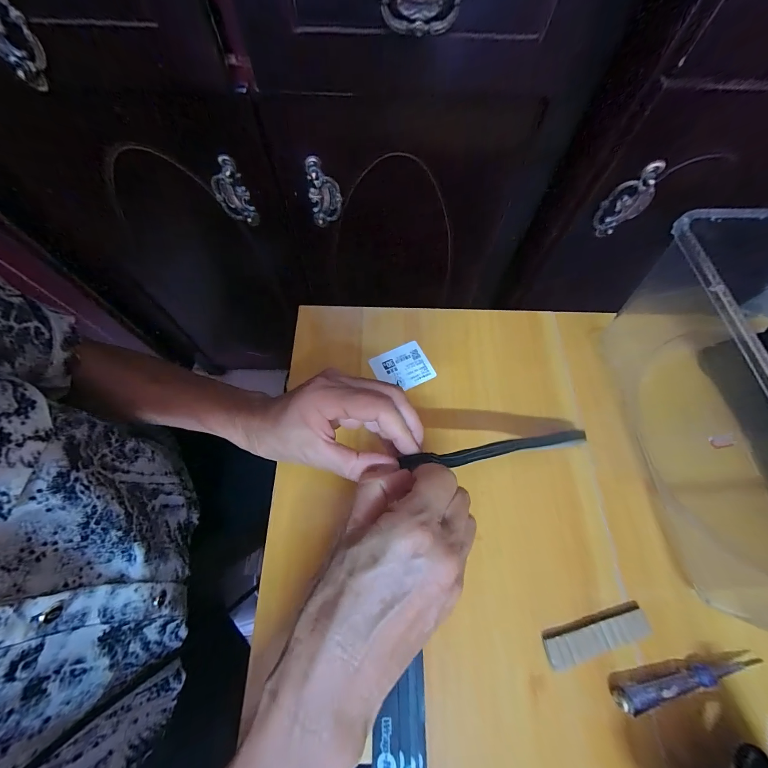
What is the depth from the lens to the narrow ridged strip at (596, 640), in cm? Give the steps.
Opposite edges: (545, 654), (647, 618)
Physical span across the line of sight ≈ 8.4 cm
Apparent span = sqrt((647 - 545)^2 + (654 - 618)^2) = 108 px
Focal length ≈ 320 px
Depth = focal length * physical span / apparent span = 320 * 8.4 / 108 = 24.9 cm
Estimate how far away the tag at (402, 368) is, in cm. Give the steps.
Opposite edges: (376, 378), (426, 355)
Physical span across the line of sight ≈ 6.0 cm
Apparent span = sqrt((426 - 376)^2 + (378 - 355)^2) = 55 px
Depth = focal length * physical span / apparent span = 320 * 6.0 / 55 = 34.9 cm
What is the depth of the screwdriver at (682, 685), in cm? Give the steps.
Opposite edges: (617, 704), (760, 658)
Physical span across the line of sight ≈ 11.2 cm
Apparent span = sqrt((760 - 617)^2 + (704 - 658)^2) = 150 px
Depth = focal length * physical span / apparent span = 320 * 11.2 / 150 = 23.9 cm
